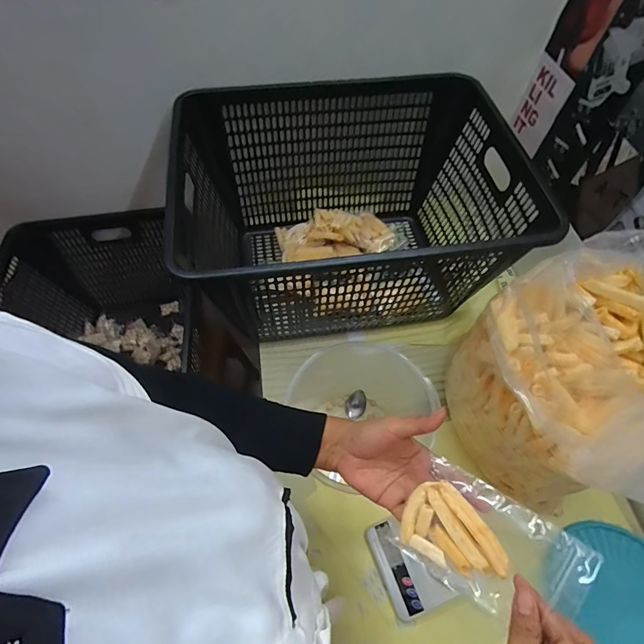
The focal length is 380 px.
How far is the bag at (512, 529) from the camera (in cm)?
33.6
